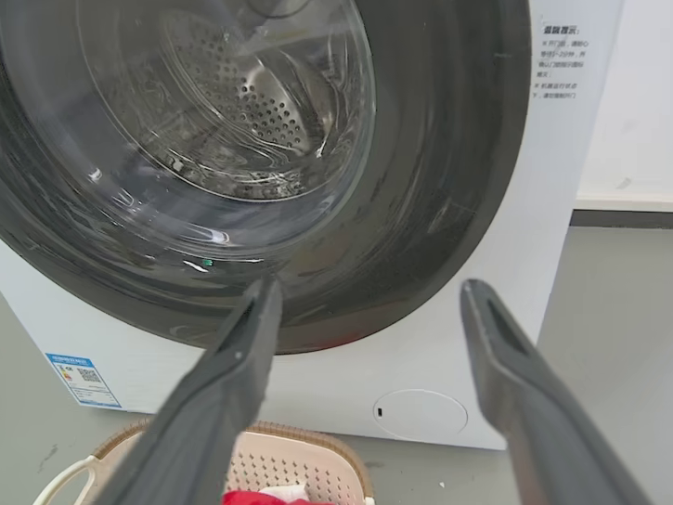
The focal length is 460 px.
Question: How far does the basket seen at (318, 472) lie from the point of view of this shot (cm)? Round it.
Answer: ~49 cm

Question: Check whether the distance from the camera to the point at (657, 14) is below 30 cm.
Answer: No

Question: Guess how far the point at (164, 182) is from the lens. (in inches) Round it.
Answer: ~19 in

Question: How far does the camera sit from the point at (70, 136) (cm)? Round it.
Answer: ~43 cm

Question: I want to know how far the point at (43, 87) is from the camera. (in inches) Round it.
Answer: ~16 in

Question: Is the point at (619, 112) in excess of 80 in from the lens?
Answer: No

